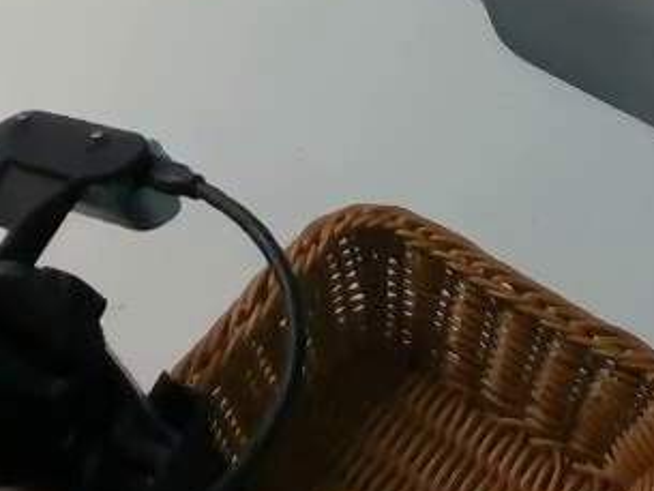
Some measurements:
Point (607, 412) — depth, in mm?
525 mm or so.
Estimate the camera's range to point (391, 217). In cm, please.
Around 54.8 cm.
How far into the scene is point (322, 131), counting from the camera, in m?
It's about 0.659 m away.
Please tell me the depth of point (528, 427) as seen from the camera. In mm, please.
Around 549 mm.
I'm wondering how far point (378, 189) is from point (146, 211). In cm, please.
Around 22.2 cm, point to point.
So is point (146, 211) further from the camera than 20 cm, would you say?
Yes.
